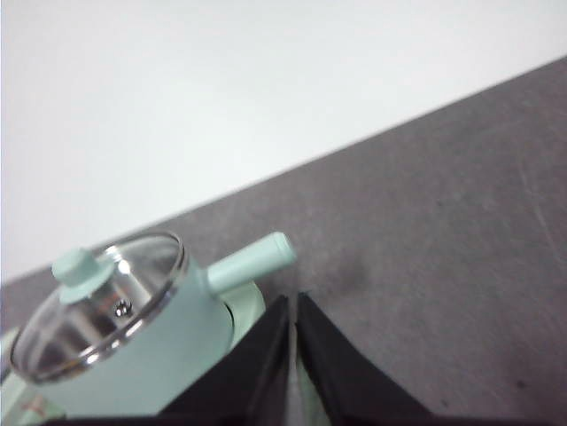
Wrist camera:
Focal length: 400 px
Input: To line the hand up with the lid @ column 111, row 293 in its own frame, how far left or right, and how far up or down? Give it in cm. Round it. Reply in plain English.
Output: To center the lid @ column 111, row 293 on the tool axis, the gripper moves 15 centimetres to the left and 11 centimetres down.
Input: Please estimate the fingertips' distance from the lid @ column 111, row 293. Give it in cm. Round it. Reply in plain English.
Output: The lid @ column 111, row 293 is 26 centimetres away.
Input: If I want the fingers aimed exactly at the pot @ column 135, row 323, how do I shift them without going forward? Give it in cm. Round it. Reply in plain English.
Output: Move 11 centimetres to the left and 10 centimetres down.
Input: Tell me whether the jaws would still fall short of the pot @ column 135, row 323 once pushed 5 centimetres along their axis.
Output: Yes.
